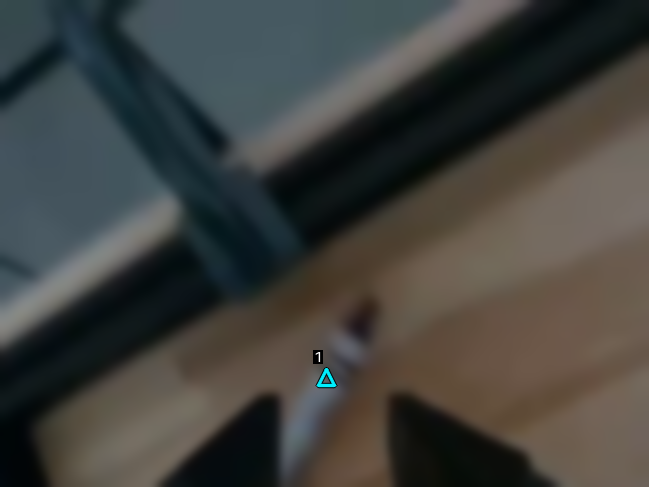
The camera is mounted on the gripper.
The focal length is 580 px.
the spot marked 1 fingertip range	46 mm
